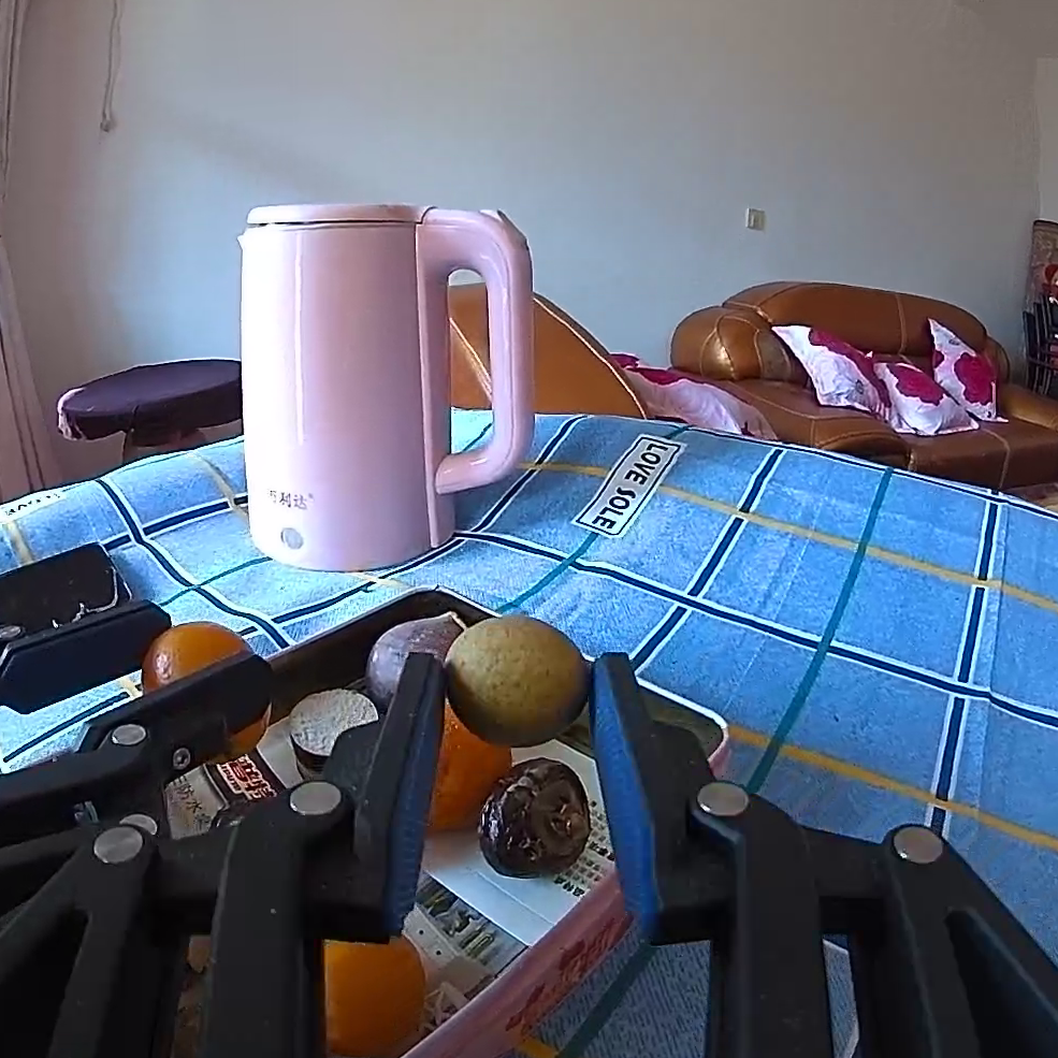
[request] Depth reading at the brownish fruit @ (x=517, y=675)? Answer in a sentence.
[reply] The brownish fruit @ (x=517, y=675) has a depth from the camera of 4.5 in.
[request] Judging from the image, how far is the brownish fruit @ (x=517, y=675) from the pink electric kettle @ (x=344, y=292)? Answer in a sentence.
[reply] From the brownish fruit @ (x=517, y=675) to the pink electric kettle @ (x=344, y=292) it is 11.1 in.
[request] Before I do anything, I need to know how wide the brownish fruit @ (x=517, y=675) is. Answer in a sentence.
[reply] The width across the brownish fruit @ (x=517, y=675) works out to 1.0 in.
